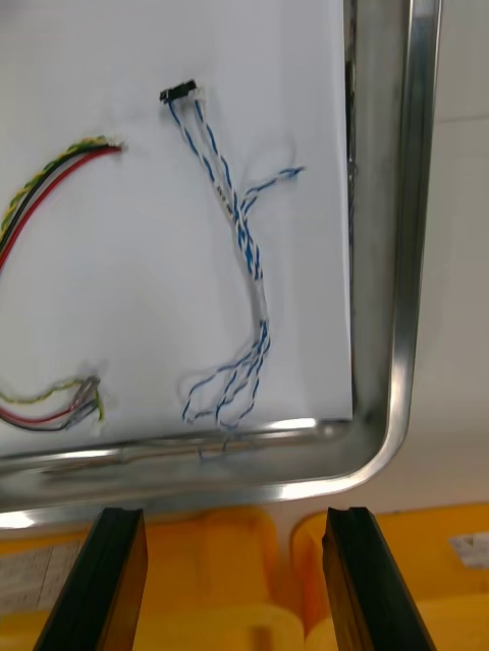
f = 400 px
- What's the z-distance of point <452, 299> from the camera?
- 20.3 cm
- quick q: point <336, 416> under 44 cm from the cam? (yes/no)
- Yes
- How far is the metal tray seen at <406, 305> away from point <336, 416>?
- 7.9 cm
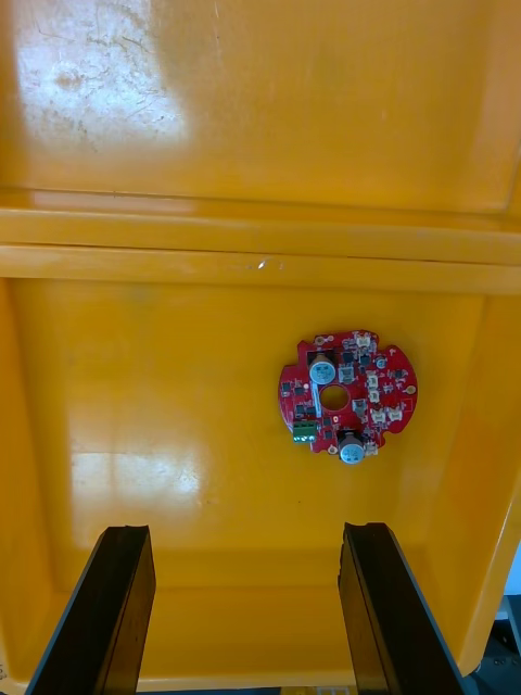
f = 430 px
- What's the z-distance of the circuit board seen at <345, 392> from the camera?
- 28.9 cm
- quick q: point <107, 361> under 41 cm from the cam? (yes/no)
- Yes
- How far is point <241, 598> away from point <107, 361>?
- 22.2 cm
